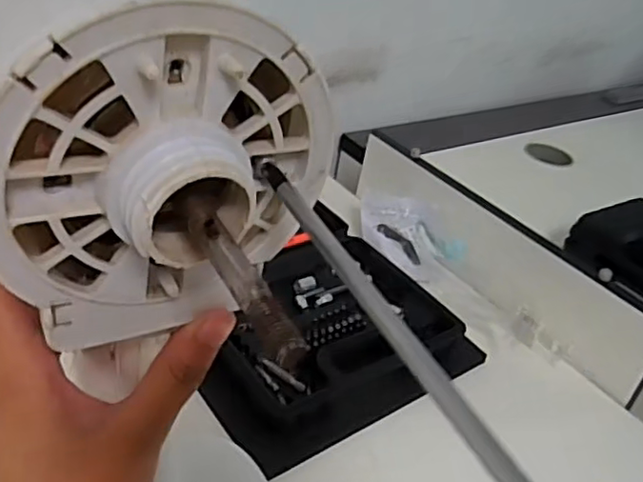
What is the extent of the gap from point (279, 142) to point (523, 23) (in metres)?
1.041

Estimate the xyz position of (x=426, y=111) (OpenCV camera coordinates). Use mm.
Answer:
(189, -234, 1119)

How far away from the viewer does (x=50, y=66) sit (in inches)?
5.58

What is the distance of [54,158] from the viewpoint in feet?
0.510

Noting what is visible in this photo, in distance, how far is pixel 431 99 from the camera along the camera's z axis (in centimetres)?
111.3

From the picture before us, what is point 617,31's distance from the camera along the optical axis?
50.64 inches

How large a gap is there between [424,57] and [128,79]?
1.013m

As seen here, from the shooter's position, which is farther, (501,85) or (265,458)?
(501,85)

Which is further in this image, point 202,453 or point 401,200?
point 401,200

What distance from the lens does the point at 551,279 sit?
0.591 meters

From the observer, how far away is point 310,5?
1104 mm

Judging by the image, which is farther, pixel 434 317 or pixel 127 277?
pixel 434 317

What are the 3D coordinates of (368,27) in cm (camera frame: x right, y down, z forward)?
(8.3, -38.2, 109.8)

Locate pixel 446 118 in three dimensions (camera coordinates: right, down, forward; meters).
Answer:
(0.226, -0.223, 1.122)

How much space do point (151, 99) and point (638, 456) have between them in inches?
22.03

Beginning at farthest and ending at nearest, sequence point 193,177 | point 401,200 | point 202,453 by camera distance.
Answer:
1. point 401,200
2. point 202,453
3. point 193,177

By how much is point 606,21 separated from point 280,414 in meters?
1.167

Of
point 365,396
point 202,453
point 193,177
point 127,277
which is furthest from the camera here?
point 365,396

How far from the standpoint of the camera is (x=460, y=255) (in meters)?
0.628

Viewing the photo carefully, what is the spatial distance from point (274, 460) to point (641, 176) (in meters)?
1.286

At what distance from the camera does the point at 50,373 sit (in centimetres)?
21.0

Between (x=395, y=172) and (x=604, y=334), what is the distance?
28.0 centimetres

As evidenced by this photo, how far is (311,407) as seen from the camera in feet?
1.570
